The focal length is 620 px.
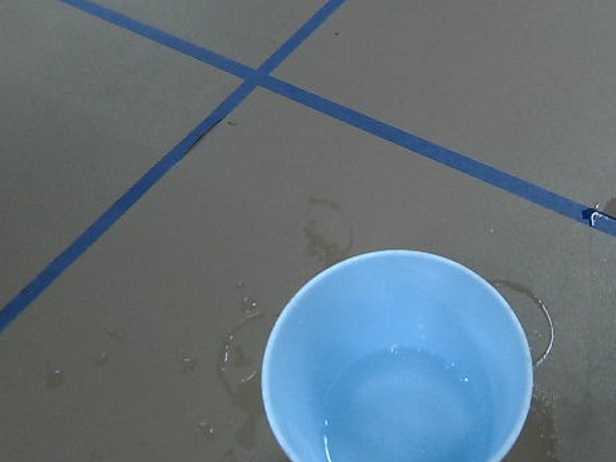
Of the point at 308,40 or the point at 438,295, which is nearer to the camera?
the point at 438,295

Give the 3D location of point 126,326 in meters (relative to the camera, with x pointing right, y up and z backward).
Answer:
(-0.085, -0.045, -0.296)

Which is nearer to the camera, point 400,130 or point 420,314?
point 420,314

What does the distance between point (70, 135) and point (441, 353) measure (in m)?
0.263

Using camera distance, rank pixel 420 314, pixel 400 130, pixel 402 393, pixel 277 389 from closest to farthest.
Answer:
pixel 277 389 < pixel 420 314 < pixel 402 393 < pixel 400 130

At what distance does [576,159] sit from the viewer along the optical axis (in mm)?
307

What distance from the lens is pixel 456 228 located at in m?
0.296

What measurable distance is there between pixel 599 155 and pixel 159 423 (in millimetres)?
246

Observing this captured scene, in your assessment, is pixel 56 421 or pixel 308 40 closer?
pixel 56 421

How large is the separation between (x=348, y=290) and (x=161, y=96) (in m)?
0.230

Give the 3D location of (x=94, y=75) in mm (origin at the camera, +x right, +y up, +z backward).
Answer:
(-138, 101, -406)

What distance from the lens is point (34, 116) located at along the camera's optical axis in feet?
1.285

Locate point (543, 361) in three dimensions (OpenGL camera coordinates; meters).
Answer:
(0.098, -0.054, -0.253)

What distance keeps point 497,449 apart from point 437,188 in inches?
6.55

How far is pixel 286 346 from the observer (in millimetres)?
196

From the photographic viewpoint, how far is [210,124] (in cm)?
36.3

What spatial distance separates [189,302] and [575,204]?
192 mm

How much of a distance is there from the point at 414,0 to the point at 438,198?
0.162m

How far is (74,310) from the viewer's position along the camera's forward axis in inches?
12.05

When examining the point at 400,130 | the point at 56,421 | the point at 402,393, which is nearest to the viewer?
the point at 402,393

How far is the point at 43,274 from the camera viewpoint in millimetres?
321

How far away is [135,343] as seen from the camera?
0.290 meters

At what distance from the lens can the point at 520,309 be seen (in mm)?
268
